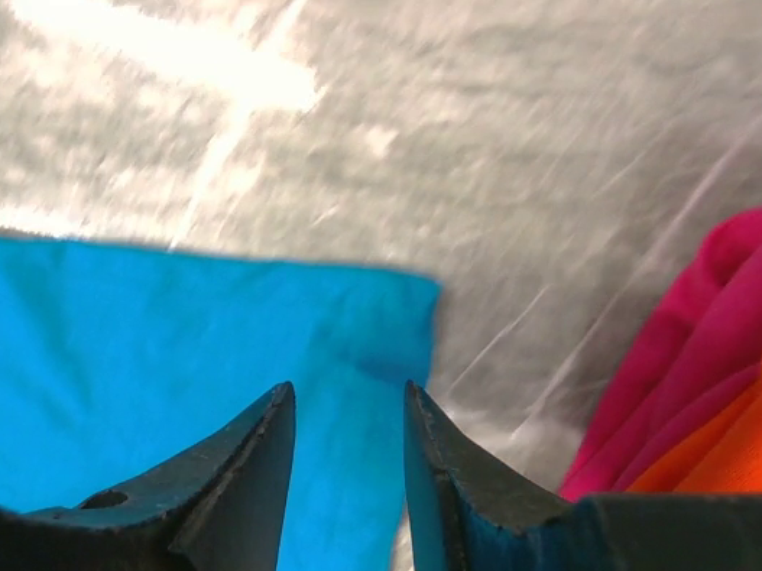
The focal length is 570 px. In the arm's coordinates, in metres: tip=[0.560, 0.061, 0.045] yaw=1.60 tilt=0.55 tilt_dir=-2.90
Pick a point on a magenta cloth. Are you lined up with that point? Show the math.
Magenta cloth: pixel (694, 354)
Where the gripper would land: (361, 360)
Gap right in the picture ≈ 0.083 m
Gap up in the picture ≈ 0.016 m
Picture right, in the arm's axes = (cos(yaw), sin(yaw)) = (cos(1.60), sin(1.60)) = (-0.029, 1.000)
Picture up, in the arm's axes = (-sin(yaw), cos(yaw)) = (-1.000, -0.029)
Move = gap right * picture right + gap up * picture up = 0.083 * (-0.029, 1.000) + 0.016 * (-1.000, -0.029) = (-0.018, 0.083) m
New position = tip + move = (0.560, 0.061) + (-0.018, 0.083) = (0.542, 0.144) m
Distance to move = sqrt((-0.018)^2 + 0.083^2) = 0.085 m
Lined up (within 0.02 m)? 0.085 >= 0.02, so no
